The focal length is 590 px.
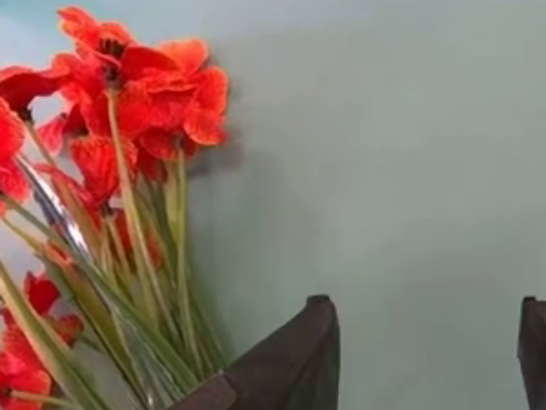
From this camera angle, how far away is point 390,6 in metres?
0.192

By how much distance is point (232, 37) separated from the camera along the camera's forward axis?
0.216m

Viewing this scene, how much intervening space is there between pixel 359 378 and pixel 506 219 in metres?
0.064

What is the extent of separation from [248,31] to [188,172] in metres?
0.054

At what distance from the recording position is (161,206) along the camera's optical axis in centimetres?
19.5

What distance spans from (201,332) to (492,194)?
9.6cm

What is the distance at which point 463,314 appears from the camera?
0.163m

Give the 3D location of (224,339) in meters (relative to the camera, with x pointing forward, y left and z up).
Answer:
(0.193, 0.015, -0.043)

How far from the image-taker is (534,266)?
0.514 ft

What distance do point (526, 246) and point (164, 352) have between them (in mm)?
107

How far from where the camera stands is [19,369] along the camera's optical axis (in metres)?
0.210

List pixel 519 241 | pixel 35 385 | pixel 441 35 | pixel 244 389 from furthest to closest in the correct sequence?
1. pixel 35 385
2. pixel 441 35
3. pixel 519 241
4. pixel 244 389

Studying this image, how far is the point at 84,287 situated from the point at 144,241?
2.3 cm

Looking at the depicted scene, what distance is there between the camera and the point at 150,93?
188 mm

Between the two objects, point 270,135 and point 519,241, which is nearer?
point 519,241

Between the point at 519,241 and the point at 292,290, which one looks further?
the point at 292,290

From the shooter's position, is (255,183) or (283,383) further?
(255,183)

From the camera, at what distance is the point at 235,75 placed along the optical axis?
0.695ft

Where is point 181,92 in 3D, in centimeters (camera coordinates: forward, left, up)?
(18.7, 2.7, 3.4)

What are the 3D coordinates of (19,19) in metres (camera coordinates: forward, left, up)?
(0.261, 0.101, 0.075)

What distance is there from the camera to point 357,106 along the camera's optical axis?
0.623 feet

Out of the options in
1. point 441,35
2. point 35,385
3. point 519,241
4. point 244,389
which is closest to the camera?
point 244,389
